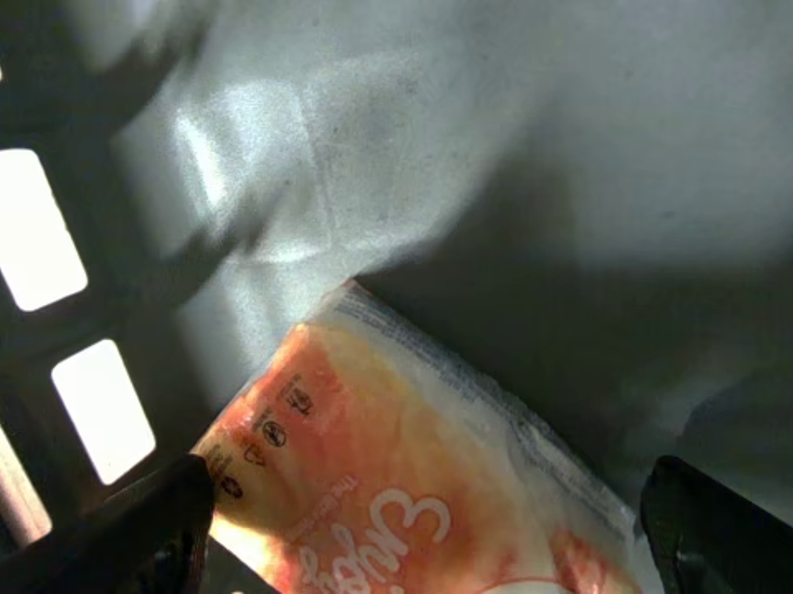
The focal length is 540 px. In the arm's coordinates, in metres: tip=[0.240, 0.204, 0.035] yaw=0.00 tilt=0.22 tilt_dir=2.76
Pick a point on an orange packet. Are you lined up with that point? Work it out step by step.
Orange packet: pixel (387, 479)
Going straight down, the gripper lands at: (420, 487)
Error right in the image ~ -0.003 m
Error up in the image ~ 0.008 m
Image right, in the arm's axes = (cos(yaw), sin(yaw)) = (cos(0.00), sin(0.00)) = (1.000, 0.000)
Image up, in the arm's axes = (-sin(yaw), cos(yaw)) = (0.000, 1.000)
Move = error right * image right + error up * image up = -0.003 * (1.000, 0.000) + 0.008 * (0.000, 1.000) = (-0.003, 0.008) m
New position = tip + move = (0.240, 0.204) + (-0.003, 0.008) = (0.237, 0.212) m
Distance to move = sqrt((-0.003)**2 + 0.008**2) = 0.009 m
Lined up (within 0.02 m)? 0.009 < 0.02, so yes
